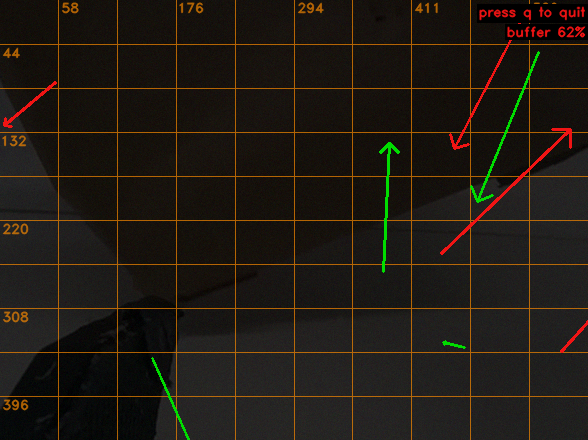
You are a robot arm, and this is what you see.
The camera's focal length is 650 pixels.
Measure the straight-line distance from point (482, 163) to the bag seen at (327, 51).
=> 0.080 m
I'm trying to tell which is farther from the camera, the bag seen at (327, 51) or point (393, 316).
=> point (393, 316)
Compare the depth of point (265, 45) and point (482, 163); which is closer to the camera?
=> point (265, 45)
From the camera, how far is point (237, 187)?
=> 0.245 m
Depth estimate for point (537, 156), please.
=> 0.265 m
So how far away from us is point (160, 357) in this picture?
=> 0.098 m
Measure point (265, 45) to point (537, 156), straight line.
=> 0.122 m
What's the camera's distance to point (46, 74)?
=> 0.220 m
